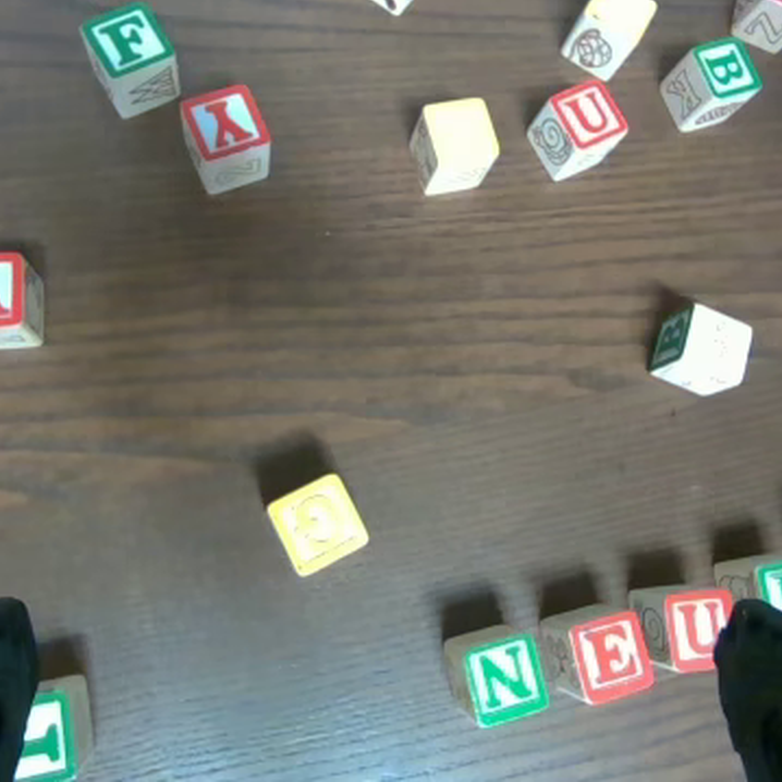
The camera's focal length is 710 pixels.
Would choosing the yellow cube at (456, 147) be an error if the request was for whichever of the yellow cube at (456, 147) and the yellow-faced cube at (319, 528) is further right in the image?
no

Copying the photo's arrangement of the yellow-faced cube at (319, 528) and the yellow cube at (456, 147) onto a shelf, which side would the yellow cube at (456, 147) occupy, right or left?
right

